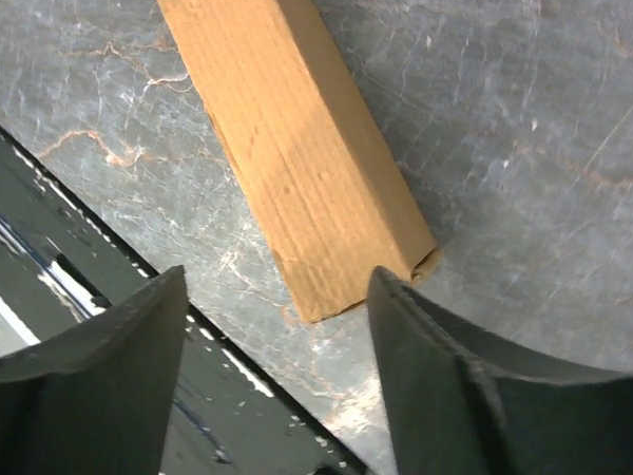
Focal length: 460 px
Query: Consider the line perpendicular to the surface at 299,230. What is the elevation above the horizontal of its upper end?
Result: 89 degrees.
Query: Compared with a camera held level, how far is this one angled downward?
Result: 72 degrees.
